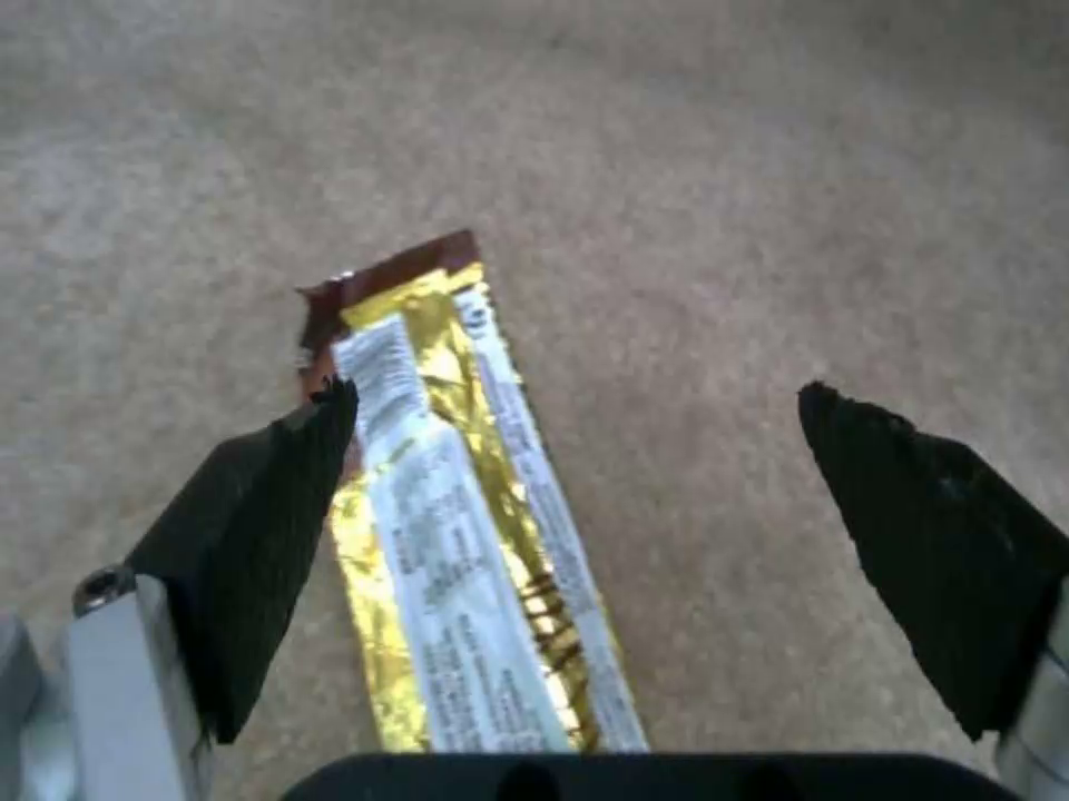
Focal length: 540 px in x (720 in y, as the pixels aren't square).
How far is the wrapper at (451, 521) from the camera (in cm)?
16.2
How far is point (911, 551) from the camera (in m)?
0.089
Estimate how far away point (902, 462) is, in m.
0.090
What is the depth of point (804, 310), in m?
0.226
